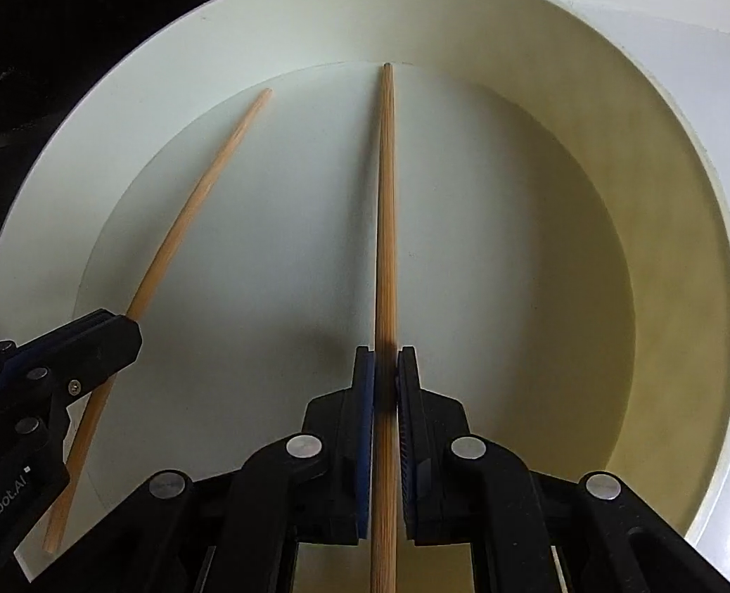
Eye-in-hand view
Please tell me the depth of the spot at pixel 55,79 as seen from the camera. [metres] Approximately 0.262 metres.
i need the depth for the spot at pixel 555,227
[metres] Somewhere near 0.146 metres.
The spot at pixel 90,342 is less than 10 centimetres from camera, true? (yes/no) No
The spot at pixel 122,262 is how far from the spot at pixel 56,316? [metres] It comes to 0.050 metres.
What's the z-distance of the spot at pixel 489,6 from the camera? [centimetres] I'd estimate 13.3 centimetres.
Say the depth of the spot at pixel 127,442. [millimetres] I'd estimate 163 millimetres.
